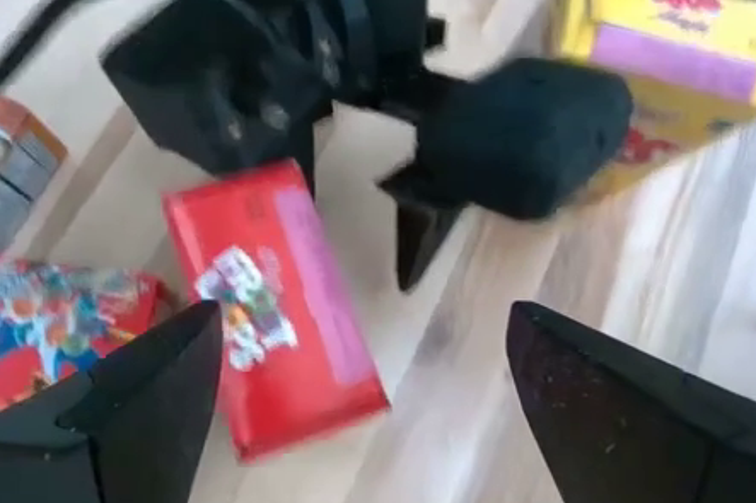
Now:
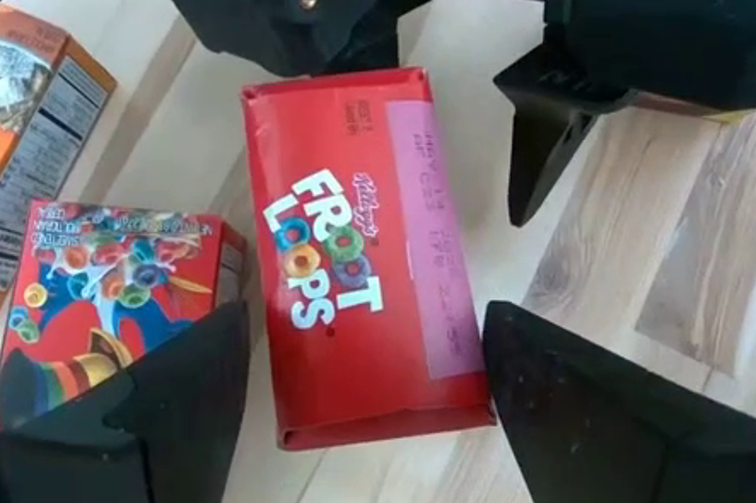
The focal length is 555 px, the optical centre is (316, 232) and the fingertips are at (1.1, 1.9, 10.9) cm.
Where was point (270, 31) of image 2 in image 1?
[210, 151]
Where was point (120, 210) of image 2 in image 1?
[67, 267]
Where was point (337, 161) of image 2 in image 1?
[245, 240]
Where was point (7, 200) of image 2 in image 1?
out of view
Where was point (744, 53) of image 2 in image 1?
[523, 186]
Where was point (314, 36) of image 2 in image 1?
[240, 153]
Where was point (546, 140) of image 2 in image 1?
[419, 229]
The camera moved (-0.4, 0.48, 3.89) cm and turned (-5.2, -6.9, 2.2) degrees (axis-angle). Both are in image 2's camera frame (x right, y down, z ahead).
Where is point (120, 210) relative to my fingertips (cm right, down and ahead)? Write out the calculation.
Match in image 1: (67, 267)
Lens distortion: small, but there's too little parallax to triangulate reliably
Estimated depth: about 19.6 cm
Right of the camera = (x - centre x) * depth / focal length = (120 - 316) * 19.6 / 555 = -6.9 cm
Down from the camera = (y - centre y) * depth / focal length = (210 - 232) * 19.6 / 555 = -0.8 cm
Offset = (right, down, depth) - fingertips = (-6.9, -0.8, 19.6) - (1.1, 1.9, 10.9) = (-8.0, -2.7, 8.7) cm
Between the fingers? no
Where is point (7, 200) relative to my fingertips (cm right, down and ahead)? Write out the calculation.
Match in image 1: out of view, so can't triangulate
Estimated depth: about 21.3 cm
Right of the camera = (x - centre x) * depth / focal length = (7 - 316) * 21.3 / 555 = -11.9 cm
Down from the camera = (y - centre y) * depth / focal length = (200 - 232) * 21.3 / 555 = -1.2 cm
Offset = (right, down, depth) - fingertips = (-11.9, -1.2, 21.3) - (1.1, 1.9, 10.9) = (-13.0, -3.1, 10.4) cm
Between the fingers? no
